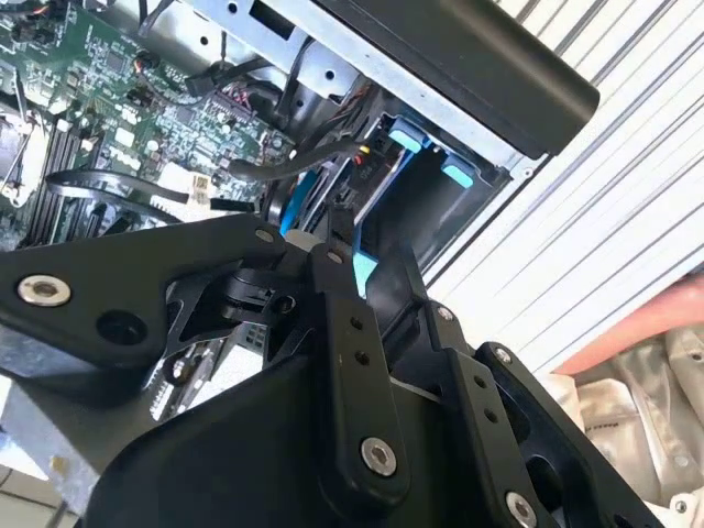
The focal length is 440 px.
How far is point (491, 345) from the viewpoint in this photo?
113 millimetres

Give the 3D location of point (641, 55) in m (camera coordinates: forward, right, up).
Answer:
(0.321, 0.217, 0.155)

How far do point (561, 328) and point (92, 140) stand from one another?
1.599ft

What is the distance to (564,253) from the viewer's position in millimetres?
419

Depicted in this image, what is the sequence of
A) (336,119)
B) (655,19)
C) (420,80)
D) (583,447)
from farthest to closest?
(655,19), (336,119), (420,80), (583,447)

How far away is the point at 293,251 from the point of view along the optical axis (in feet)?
0.379

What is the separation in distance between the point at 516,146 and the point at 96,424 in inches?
7.40

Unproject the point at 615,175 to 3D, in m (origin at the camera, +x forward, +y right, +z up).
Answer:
(0.372, 0.229, 0.076)

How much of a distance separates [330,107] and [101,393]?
1.040 ft

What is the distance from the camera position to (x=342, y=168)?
22.8 cm

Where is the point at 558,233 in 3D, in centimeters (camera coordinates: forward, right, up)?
(40.7, 19.5, 2.8)

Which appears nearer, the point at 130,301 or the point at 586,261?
the point at 130,301

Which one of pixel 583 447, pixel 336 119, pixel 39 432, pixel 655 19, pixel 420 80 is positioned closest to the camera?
pixel 39 432

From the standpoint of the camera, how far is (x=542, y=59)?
178mm

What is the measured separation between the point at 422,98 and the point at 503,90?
33 mm

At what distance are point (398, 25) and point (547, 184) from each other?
263 mm

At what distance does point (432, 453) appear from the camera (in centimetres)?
7.8

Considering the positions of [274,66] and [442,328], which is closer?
[442,328]

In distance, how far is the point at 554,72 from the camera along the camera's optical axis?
180mm

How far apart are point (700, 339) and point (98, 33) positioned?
878 millimetres

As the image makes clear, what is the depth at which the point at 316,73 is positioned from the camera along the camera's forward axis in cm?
24.6

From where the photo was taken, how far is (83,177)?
0.231 metres

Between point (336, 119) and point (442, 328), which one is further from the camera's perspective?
point (336, 119)
